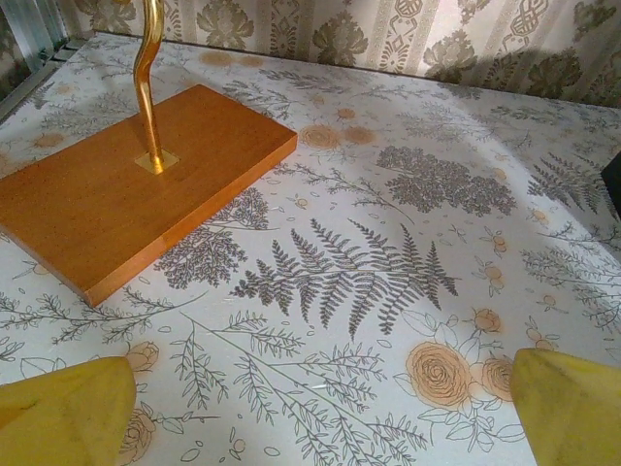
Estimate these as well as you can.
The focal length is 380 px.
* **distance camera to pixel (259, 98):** 40.2 centimeters
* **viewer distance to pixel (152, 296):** 23.7 centimeters
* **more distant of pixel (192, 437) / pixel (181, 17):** pixel (181, 17)
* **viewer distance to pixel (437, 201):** 33.1 centimeters
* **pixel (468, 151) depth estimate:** 38.8 centimeters
